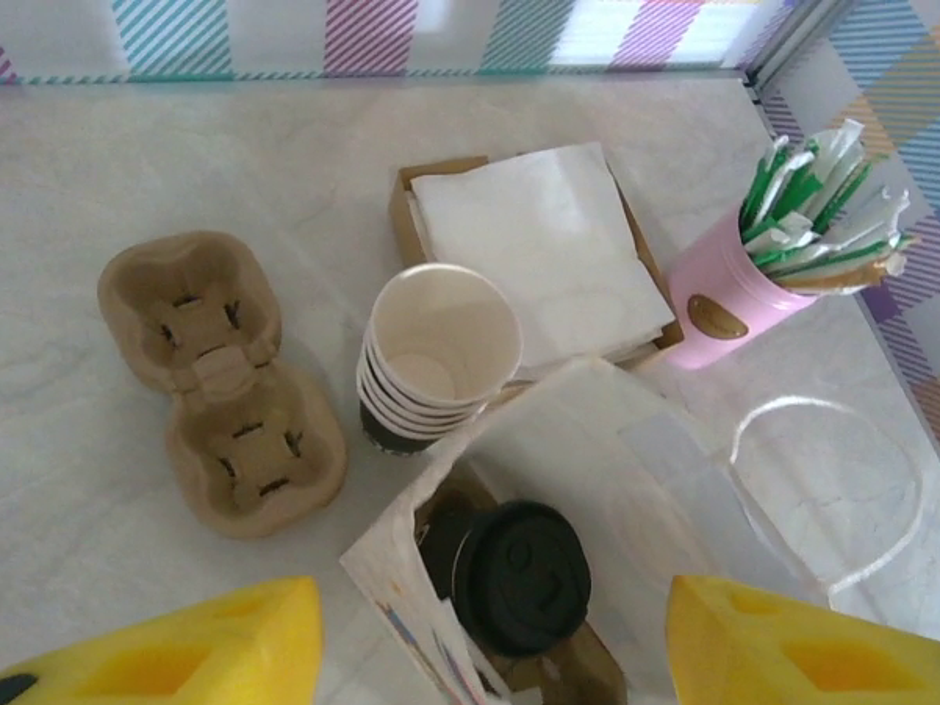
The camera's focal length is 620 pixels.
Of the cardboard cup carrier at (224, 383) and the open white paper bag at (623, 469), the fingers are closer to the open white paper bag.
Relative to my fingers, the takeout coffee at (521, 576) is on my right.
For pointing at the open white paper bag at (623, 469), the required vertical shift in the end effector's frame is down.
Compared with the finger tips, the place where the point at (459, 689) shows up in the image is lower.
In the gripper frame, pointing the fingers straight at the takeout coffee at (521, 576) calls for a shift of 0.02 metres right and 0.18 metres down.
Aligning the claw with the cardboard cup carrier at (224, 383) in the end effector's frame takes 0.18 metres left and 0.11 metres down.
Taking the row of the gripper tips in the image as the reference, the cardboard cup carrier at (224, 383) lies above it.
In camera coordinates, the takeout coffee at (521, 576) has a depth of 0.34 metres.
